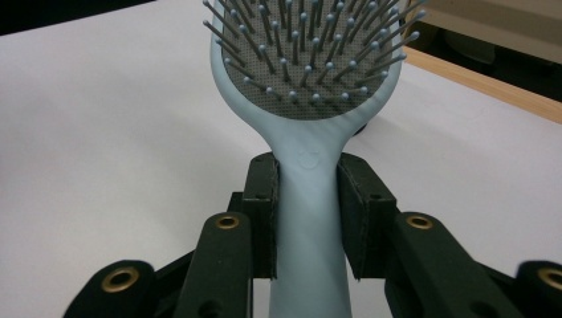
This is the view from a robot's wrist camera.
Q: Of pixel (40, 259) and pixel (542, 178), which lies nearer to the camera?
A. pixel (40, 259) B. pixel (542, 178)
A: A
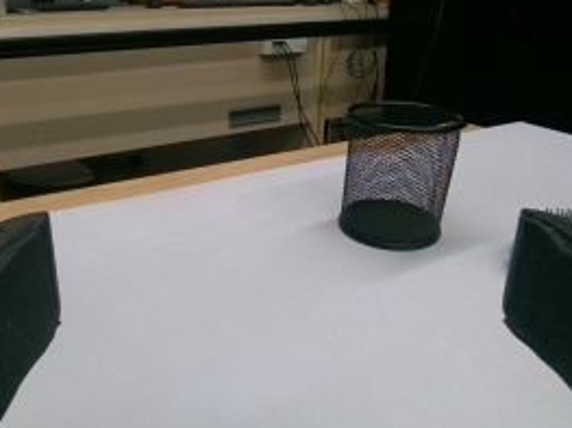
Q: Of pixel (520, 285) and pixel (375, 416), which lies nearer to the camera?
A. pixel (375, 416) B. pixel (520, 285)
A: B
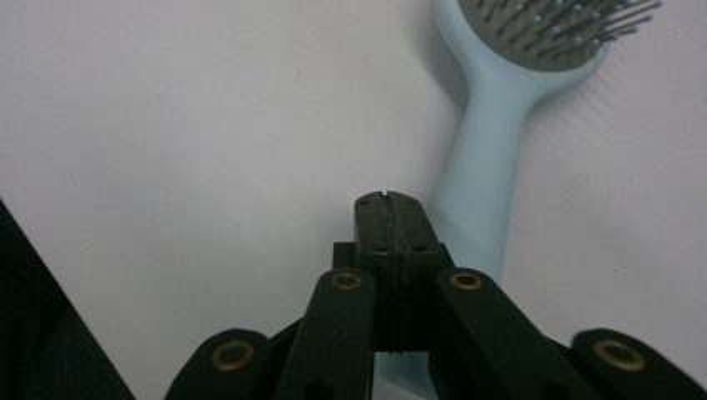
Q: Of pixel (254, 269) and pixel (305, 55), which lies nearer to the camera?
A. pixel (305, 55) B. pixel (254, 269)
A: B
